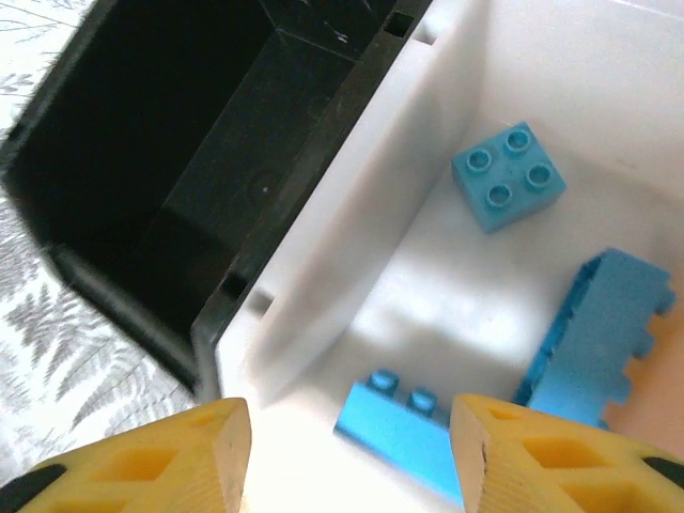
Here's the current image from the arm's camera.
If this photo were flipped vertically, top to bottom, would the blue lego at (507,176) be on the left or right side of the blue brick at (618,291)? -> Left
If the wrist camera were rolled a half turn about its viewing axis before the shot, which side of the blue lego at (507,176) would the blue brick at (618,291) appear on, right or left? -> Left
